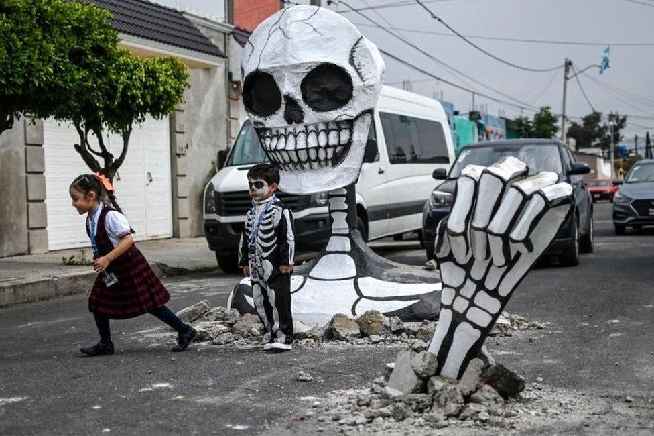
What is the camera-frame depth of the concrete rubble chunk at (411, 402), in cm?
429.7
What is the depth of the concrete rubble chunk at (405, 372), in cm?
447.9
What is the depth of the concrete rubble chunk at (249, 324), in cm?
679.7
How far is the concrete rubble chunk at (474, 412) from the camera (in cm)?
419.1
